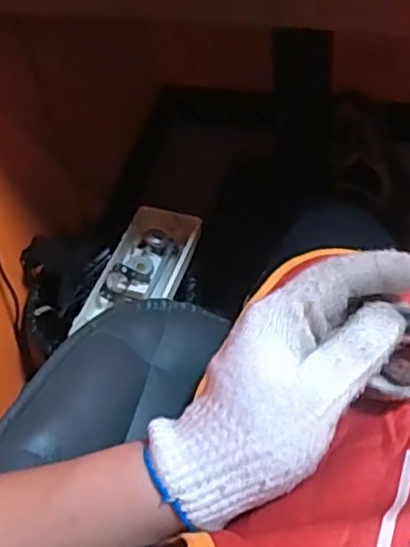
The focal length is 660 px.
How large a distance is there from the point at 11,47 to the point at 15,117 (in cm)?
9.8

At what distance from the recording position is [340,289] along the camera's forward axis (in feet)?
1.087

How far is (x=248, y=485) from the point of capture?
311mm

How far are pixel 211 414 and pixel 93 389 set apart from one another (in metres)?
0.241

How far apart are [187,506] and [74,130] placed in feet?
2.738

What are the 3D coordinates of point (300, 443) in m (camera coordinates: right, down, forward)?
(0.044, 0.078, 0.306)

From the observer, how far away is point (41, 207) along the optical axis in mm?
1028

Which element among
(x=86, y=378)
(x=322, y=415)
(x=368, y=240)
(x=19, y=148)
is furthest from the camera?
(x=19, y=148)

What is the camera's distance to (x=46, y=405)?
51.4 cm

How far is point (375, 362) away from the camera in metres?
0.319

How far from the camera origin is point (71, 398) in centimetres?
52.8

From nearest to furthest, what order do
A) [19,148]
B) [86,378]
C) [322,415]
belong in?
[322,415]
[86,378]
[19,148]

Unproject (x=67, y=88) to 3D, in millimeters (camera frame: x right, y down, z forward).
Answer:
(-211, -285, 1009)

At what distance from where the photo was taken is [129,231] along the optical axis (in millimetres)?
1004

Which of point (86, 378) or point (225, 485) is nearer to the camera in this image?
point (225, 485)

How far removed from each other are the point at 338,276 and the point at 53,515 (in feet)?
0.587

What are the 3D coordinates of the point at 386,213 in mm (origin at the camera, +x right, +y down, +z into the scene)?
(315, -104, 1117)

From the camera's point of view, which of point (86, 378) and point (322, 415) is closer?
point (322, 415)

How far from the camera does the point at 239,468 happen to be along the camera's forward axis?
31.0 centimetres

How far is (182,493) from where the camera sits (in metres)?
0.314

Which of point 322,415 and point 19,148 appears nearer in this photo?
point 322,415

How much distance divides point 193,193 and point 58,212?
0.398 metres

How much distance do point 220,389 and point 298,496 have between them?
0.067 meters
